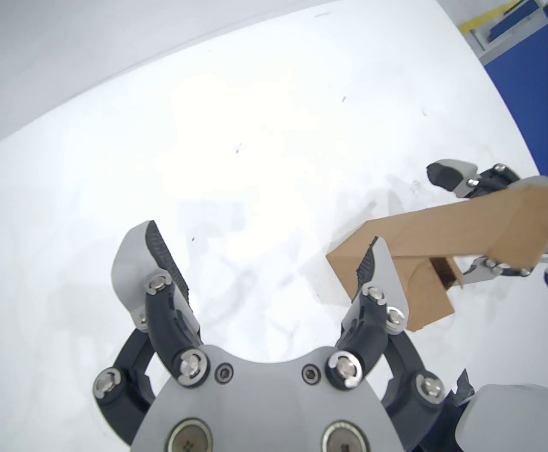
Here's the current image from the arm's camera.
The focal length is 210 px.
Query: Tell me the distance from the viewpoint to the surface at (282,149). Use mm. Just the number.
Result: 249
Query: From where this photo was taken, how far away is the surface at (230,13) in mm? Just the number.
Result: 251
Query: How far is the surface at (230,13) located from the surface at (219,43) in mm? Just the number.
Result: 56
Query: I'm checking: the surface at (384,104) further than 200 millimetres from the camera?
Result: Yep.
Query: Tell which is farther away: the surface at (418,114) or the surface at (71,258).
Result: surface at (418,114)
Query: Estimate the true distance between the surface at (384,104) and the surface at (418,114). Use mm. Just the number.
Result: 70
Query: From where the camera sits, does the surface at (108,134) lie nearer than the surface at (219,43)?
Result: Yep.
